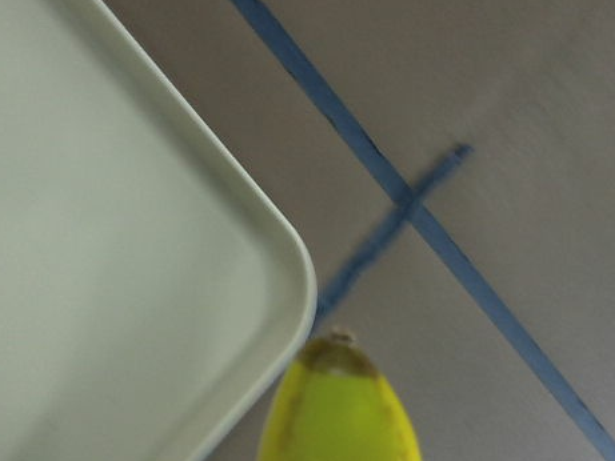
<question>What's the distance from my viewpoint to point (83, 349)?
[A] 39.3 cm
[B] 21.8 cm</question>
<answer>B</answer>
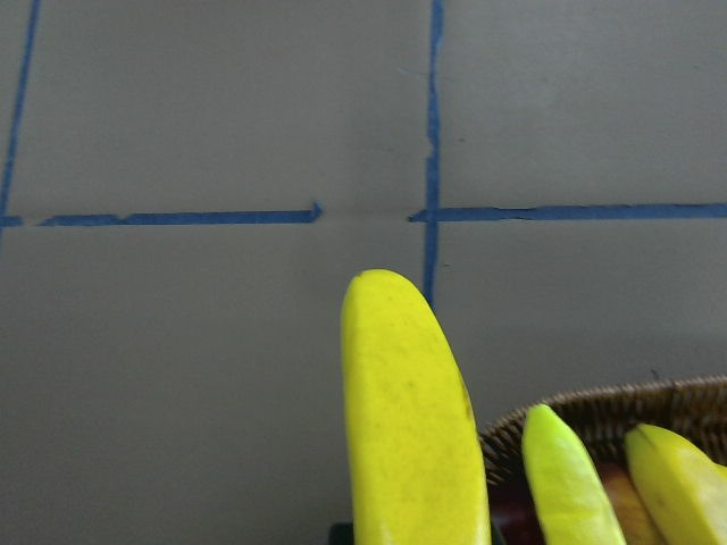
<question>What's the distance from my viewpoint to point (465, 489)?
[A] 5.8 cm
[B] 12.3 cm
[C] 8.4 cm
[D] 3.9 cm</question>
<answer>B</answer>
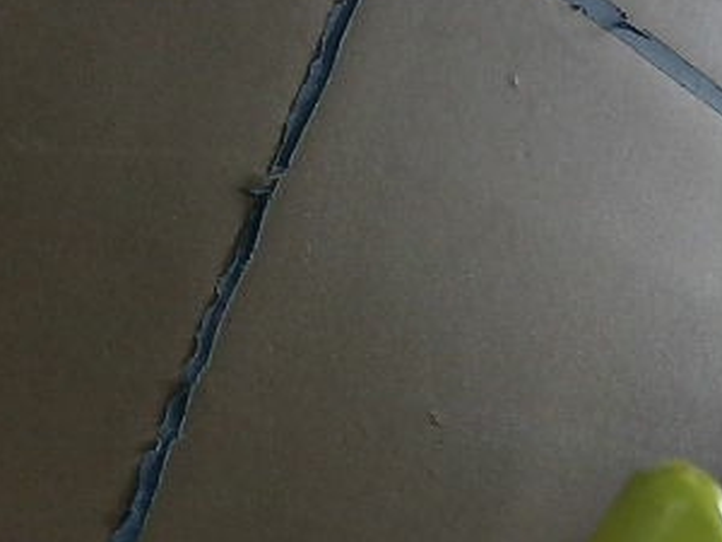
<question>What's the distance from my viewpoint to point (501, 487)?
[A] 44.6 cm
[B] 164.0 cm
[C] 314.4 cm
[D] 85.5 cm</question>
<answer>A</answer>
